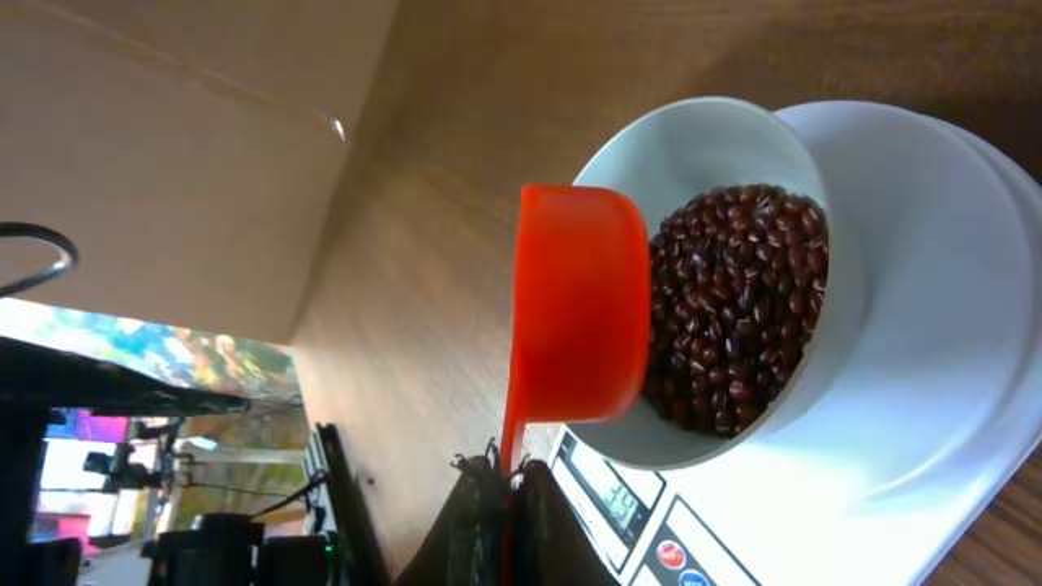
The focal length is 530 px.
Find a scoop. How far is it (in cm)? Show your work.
Location: (583, 266)
Edge pixels: (573, 420), (590, 188)
Size in the image = √((590 − 573)² + (420 − 188)²) = 233 px
Physical size ≈ 5.0 cm
Distance from the camera = focal length × physical size ÷ size in the image = 530 × 5.0 ÷ 233 = 11.4 cm
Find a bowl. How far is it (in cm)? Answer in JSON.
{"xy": [707, 144], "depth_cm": 18.5}
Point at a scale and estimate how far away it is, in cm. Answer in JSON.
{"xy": [837, 503], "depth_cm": 15.9}
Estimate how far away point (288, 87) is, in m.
0.807
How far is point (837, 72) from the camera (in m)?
0.224
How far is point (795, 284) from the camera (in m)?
0.171
